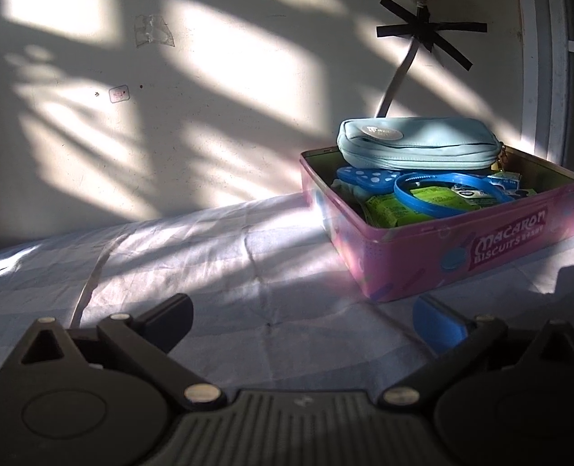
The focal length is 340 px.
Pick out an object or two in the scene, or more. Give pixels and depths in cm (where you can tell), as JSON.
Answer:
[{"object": "blue hoop", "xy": [447, 194]}, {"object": "dotted blue case", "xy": [363, 178], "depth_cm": 37.5}, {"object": "pink biscuit tin", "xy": [469, 255], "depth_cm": 27.5}, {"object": "pale blue zip pouch", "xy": [419, 144], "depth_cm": 39.6}]

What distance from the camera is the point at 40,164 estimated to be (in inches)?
18.48

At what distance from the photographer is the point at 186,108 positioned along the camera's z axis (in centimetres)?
47.6

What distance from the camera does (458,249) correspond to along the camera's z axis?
0.269 metres

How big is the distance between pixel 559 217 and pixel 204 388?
1.276 ft

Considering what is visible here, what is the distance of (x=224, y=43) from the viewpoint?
437mm

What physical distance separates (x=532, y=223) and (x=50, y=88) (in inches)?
27.29

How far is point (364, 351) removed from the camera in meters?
0.239

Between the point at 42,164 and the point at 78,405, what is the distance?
59.2 cm

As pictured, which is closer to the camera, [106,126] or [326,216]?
[326,216]

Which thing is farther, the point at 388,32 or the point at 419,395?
the point at 388,32

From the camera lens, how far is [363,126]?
42.1cm

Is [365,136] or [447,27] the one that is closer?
[365,136]

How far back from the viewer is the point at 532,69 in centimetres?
48.0

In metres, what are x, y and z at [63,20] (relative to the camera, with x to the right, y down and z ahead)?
(-0.362, -0.329, 0.364)

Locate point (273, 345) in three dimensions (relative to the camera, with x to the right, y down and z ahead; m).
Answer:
(-0.011, 0.090, 0.259)

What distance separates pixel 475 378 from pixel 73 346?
0.097m

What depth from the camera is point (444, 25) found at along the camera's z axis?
45.3cm
